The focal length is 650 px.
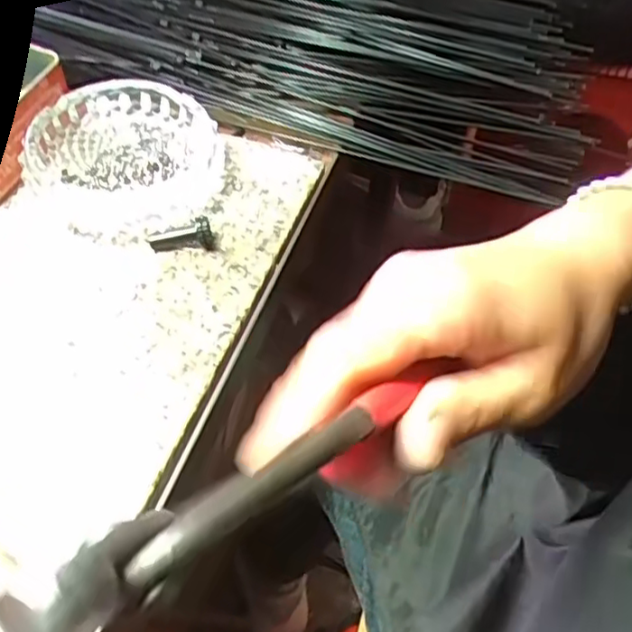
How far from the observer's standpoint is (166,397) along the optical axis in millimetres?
341

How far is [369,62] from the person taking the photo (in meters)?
0.504

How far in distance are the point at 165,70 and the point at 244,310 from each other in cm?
23.3

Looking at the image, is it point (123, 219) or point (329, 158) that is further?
point (329, 158)

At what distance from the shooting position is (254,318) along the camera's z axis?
37.9 centimetres

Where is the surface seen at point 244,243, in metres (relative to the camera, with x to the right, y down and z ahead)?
(-0.045, -0.046, 0.410)

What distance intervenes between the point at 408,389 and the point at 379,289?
0.039 meters

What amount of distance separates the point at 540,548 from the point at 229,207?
0.289m

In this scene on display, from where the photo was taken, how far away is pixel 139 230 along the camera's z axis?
40.7cm

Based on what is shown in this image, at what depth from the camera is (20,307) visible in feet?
1.248

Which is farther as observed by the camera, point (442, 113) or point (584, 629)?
point (442, 113)

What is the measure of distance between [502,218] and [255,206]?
33.95 inches

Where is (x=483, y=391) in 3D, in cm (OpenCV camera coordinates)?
(4.8, 2.2, 18.7)

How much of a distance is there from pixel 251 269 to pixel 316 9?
0.791ft

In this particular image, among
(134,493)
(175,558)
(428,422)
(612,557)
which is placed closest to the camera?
(175,558)

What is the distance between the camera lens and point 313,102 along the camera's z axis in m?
0.487

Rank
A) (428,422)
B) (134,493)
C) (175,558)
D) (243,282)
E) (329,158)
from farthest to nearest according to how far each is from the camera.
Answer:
1. (329,158)
2. (243,282)
3. (134,493)
4. (428,422)
5. (175,558)

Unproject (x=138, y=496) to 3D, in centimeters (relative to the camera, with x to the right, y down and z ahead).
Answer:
(-8.4, 8.6, 30.8)

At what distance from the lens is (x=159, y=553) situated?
0.382ft

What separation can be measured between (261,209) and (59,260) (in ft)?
0.427

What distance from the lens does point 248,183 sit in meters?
0.443

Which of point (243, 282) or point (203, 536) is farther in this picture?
point (243, 282)

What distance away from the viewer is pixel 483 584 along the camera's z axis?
0.367 meters
